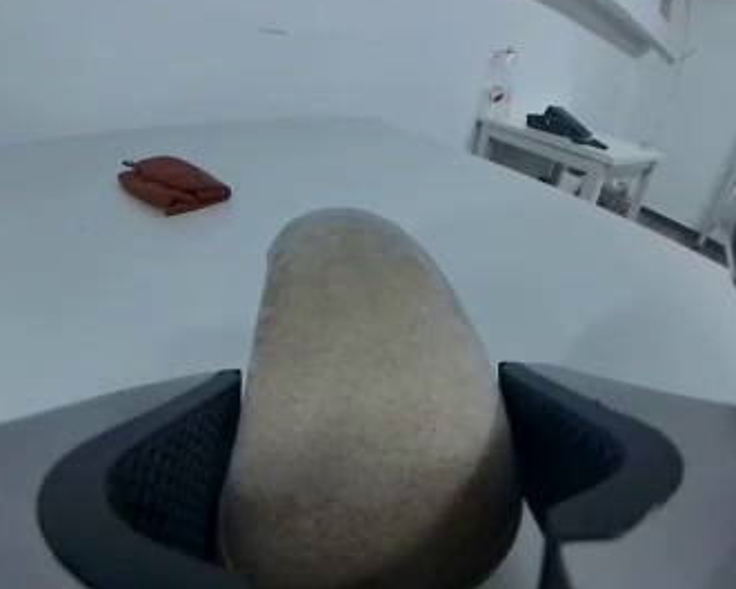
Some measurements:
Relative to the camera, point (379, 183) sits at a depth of 484 mm.
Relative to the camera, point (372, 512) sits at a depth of 82 mm.
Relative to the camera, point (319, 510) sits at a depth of 82 mm.
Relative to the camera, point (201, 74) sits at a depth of 671 mm.
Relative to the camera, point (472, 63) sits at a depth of 1031 mm.
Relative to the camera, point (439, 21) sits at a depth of 869 mm.
